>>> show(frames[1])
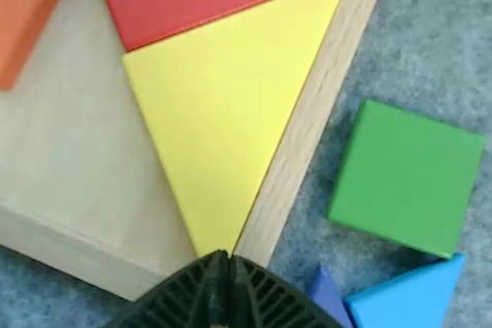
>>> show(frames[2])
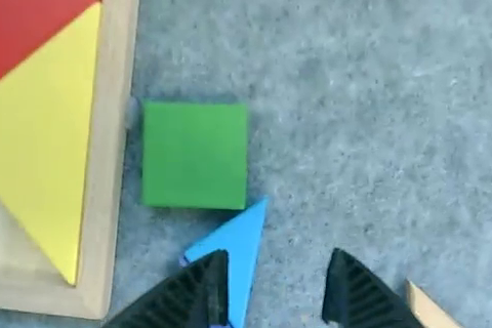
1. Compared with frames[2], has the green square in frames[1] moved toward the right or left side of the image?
Right.
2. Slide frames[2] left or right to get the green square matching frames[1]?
Right.
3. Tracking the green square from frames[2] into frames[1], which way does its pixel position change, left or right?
Right.
